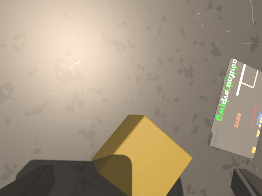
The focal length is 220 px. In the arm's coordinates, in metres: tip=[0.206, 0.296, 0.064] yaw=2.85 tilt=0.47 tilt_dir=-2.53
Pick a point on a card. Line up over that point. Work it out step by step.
Card: at (240, 109)
Where the gripper would land: (133, 167)
Error right in the picture ~ 0.117 m
Error up in the picture ~ 0.038 m
Picture right, in the arm's axes = (cos(yaw), sin(yaw)) = (cos(2.85), sin(2.85)) = (-0.958, 0.287)
Picture up, in the arm's axes = (-sin(yaw), cos(yaw)) = (-0.287, -0.958)
Move = error right * picture right + error up * picture up = 0.117 * (-0.958, 0.287) + 0.038 * (-0.287, -0.958) = (-0.123, -0.003) m
Goal = tip + move = (0.206, 0.296) + (-0.123, -0.003) = (0.083, 0.293) m
Length of the move = sqrt((-0.123)**2 + (-0.003)**2) = 0.123 m
Already lined up (within 0.02 m)? 0.123 >= 0.02, so no
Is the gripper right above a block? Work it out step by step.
Block: at (141, 161)
Where the gripper would land: (133, 167)
Error right in the picture ~ 0.005 m
Error up in the picture ~ 0.004 m
Picture right, in the arm's axes = (cos(yaw), sin(yaw)) = (cos(2.85), sin(2.85)) = (-0.958, 0.287)
Picture up, in the arm's axes = (-sin(yaw), cos(yaw)) = (-0.287, -0.958)
Move = error right * picture right + error up * picture up = 0.005 * (-0.958, 0.287) + 0.004 * (-0.287, -0.958) = (-0.006, -0.002) m
Goal = tip + move = (0.206, 0.296) + (-0.006, -0.002) = (0.200, 0.294) m
Length of the move = sqrt((-0.006)**2 + (-0.002)**2) = 0.006 m
Lined up (within 0.02 m)? 0.006 < 0.02, so yes
